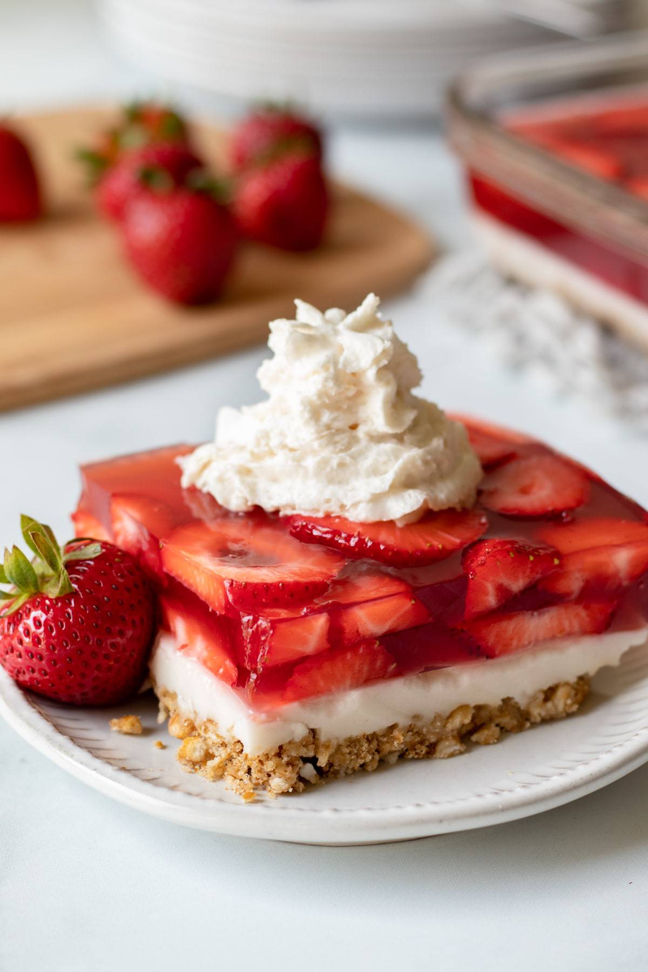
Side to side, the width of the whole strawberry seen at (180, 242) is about 37 millimeters.
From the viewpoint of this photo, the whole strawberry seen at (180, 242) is 571 millimeters away.
